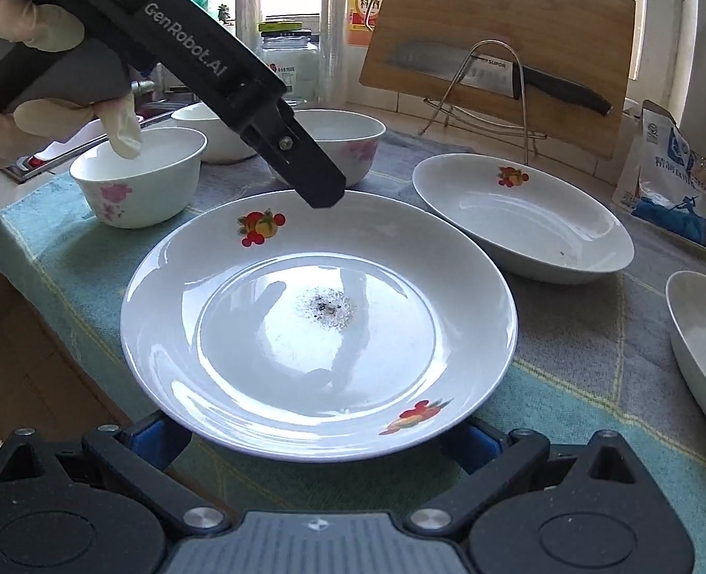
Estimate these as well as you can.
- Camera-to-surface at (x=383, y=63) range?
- 46 cm.
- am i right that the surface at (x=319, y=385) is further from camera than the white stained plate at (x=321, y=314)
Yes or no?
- No.
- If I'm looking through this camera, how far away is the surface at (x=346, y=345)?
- 16 cm.
